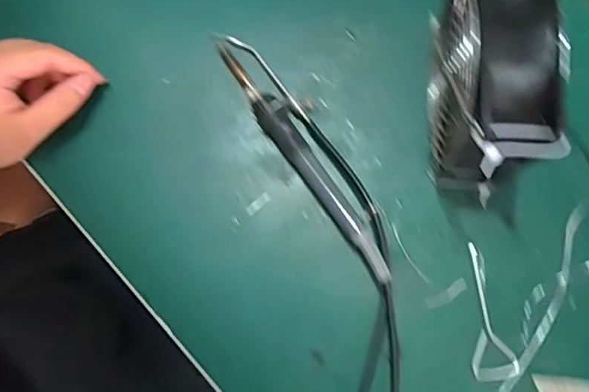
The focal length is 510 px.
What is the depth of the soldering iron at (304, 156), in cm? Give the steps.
Opposite edges: (218, 38), (390, 273)
Real size parallel to the image plane ≈ 20.2 cm
Size in the image = √((390 - 218)² + (273 - 38)²) = 291 px
Depth = focal length × real size / size in the image = 510 × 20.2 / 291 = 35.4 cm
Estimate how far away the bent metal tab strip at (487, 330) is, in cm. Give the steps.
Opposite edges: (467, 242), (516, 376)
Real size parallel to the image plane ≈ 9.3 cm
Size in the image = √((516 - 467)² + (376 - 242)²) = 143 px
Depth = focal length × real size / size in the image = 510 × 9.3 / 143 = 33.2 cm
